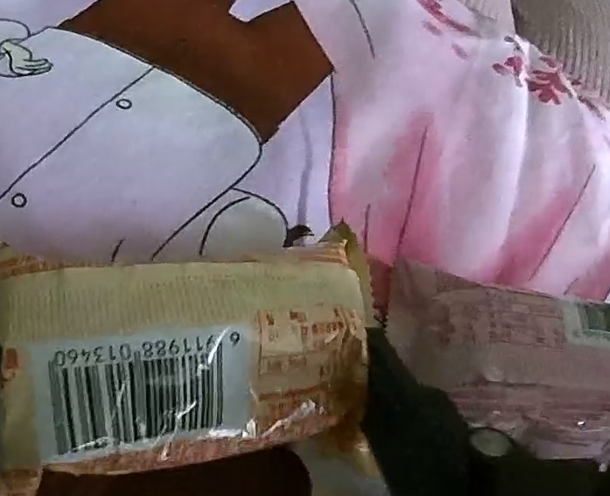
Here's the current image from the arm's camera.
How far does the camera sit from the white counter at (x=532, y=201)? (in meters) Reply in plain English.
I don't see any white counter in this image.

Point to a cartoon-print cloth.
(x=13, y=138)

Locate a cream snack pack with one point.
(x=179, y=366)

